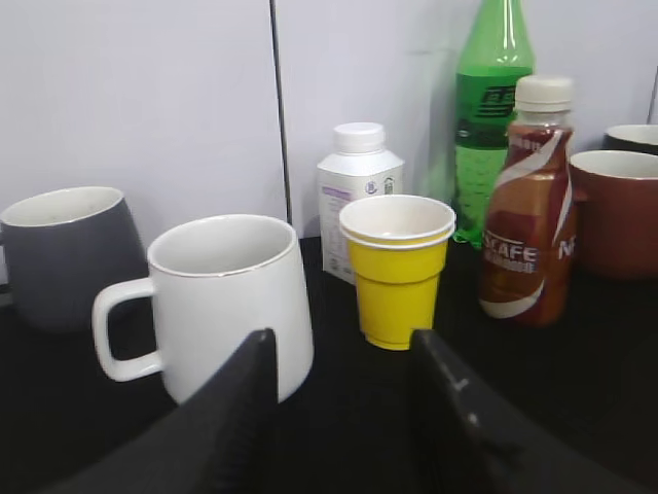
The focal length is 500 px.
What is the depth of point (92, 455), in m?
0.246
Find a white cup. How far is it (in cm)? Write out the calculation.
Pixel: (227, 280)
Edges: (93, 309), (307, 307)
Size in pixels = √((307 − 93)² + (309 − 307)²) = 214 px
Real size ≈ 11.0 cm
Depth = focal length × real size / size in pixels = 500 × 11.0 / 214 = 25.7 cm
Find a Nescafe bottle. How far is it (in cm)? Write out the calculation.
Pixel: (531, 218)
Edges: (522, 323), (542, 76)
Size in pixels = √((542 − 522)² + (323 − 76)²) = 248 px
Real size ≈ 15.2 cm
Depth = focal length × real size / size in pixels = 500 × 15.2 / 248 = 30.6 cm
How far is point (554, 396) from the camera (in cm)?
26.9
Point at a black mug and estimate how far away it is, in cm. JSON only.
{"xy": [72, 244], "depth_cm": 32.4}
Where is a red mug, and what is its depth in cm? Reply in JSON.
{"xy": [615, 182], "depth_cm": 36.6}
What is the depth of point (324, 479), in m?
0.228
